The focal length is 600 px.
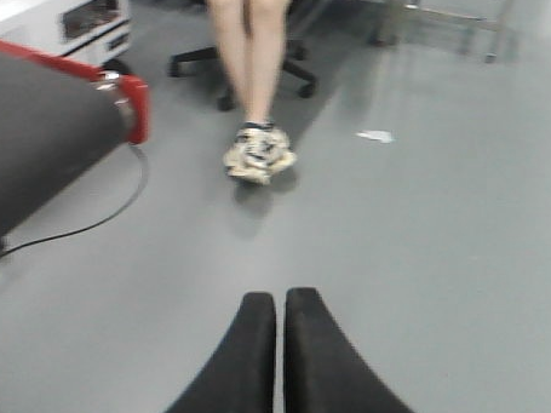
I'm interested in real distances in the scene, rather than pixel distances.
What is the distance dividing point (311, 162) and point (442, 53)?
1.253 m

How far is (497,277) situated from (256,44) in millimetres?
1025

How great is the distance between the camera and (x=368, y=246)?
173.9 centimetres

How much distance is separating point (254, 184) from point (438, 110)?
946mm

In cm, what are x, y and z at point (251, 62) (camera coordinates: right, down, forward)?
(-8.0, -47.5, 194.7)

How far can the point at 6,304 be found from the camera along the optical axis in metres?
1.481

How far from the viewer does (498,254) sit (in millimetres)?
1746

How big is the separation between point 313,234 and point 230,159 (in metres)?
0.372

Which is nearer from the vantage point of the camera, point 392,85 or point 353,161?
point 353,161

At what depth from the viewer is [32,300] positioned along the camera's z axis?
4.900 ft

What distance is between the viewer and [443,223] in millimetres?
1847

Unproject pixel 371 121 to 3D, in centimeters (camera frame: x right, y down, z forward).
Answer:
(37.6, -33.4, 233.7)

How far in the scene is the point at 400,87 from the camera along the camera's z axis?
2.599 meters

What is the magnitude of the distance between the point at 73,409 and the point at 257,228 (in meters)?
0.717

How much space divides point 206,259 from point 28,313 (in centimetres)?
45.8

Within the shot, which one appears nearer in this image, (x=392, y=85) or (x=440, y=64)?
(x=392, y=85)

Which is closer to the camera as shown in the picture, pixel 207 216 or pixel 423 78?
pixel 207 216

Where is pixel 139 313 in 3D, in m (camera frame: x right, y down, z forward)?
(-0.332, 0.261, 1.483)

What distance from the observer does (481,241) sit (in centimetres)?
178.7

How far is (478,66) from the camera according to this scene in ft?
9.319

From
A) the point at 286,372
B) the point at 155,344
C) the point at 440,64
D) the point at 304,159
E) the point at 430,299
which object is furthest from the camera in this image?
the point at 440,64

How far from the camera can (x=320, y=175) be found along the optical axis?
2.015m

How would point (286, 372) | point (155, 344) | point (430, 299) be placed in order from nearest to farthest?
point (286, 372)
point (155, 344)
point (430, 299)
